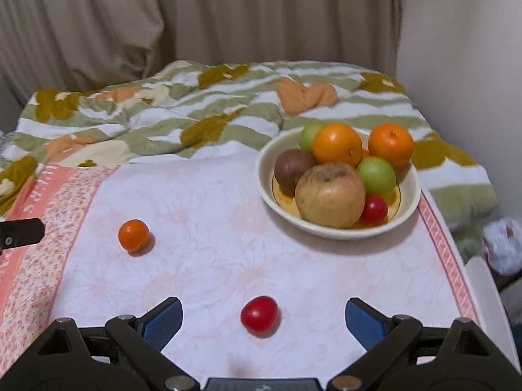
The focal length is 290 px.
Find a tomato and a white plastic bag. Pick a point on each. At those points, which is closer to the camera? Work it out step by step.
Tomato: pixel (259, 315), depth ≈ 23.4 cm
White plastic bag: pixel (505, 237), depth ≈ 56.9 cm
Compare the depths: 23.4 < 56.9
Answer: tomato
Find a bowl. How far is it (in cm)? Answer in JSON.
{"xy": [411, 189], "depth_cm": 30.3}
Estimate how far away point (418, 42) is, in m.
0.85
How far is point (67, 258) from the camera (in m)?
0.32
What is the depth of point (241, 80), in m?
1.01
